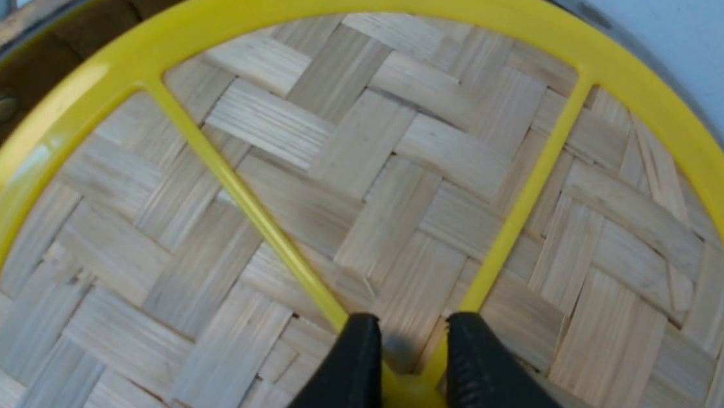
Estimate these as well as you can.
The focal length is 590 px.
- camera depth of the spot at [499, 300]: 4.9 inches.
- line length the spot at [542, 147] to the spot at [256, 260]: 2.8 inches.
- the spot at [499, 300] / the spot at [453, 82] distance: 2.1 inches.
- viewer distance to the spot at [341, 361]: 3.7 inches.
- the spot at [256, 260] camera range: 5.0 inches.
